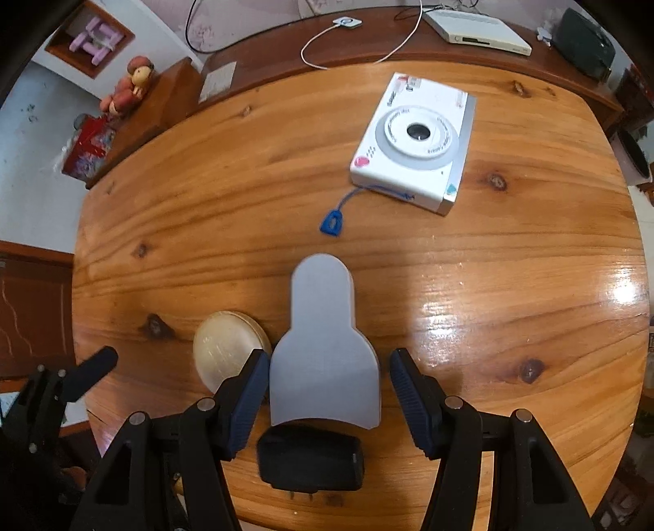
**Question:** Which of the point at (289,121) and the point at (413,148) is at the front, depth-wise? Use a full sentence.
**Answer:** The nearer to the camera, of the point at (289,121) and the point at (413,148), is the point at (413,148).

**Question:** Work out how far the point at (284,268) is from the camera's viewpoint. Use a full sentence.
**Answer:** The camera is separated from the point at (284,268) by 0.142 meters.

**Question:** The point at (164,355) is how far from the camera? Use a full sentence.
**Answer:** By my estimate, the point at (164,355) is 0.159 meters from the camera.

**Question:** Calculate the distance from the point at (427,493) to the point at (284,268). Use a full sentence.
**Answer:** The actual distance between the point at (427,493) and the point at (284,268) is close to 0.170 meters.

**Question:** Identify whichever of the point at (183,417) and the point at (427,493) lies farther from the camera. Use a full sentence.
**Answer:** Of the point at (183,417) and the point at (427,493), the one with the larger depth is the point at (427,493).

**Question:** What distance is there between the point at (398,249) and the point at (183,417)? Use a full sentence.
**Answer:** The real-world distance between the point at (398,249) and the point at (183,417) is approximately 0.123 meters.

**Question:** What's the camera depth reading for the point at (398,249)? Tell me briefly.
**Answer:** The point at (398,249) sits 0.129 meters from the camera.

